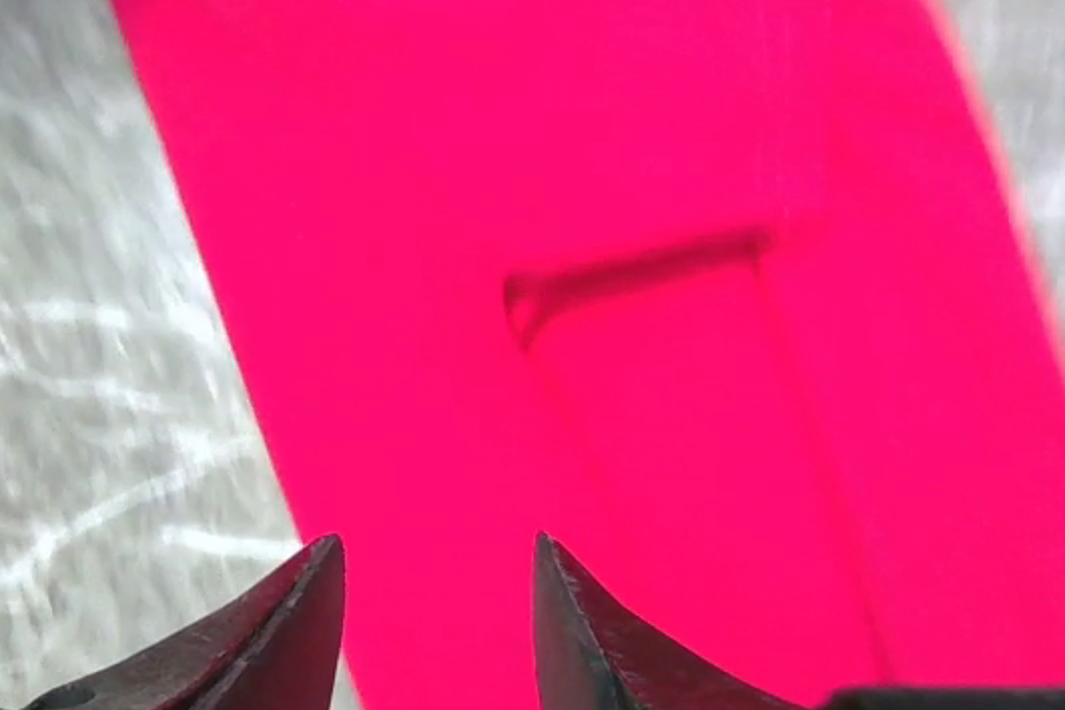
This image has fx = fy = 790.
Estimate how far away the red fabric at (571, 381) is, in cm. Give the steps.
Real span: about 25.9 cm
Edges: (283, 482), (1012, 228)
Apparent span = sqrt((1012 - 283)^2 + (482 - 228)^2) = 772 px
Distance from the camera = focal length * real span / apparent span = 790 * 25.9 / 772 = 26.5 cm
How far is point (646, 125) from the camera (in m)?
0.258
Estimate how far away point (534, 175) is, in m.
0.264
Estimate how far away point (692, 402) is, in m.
0.269
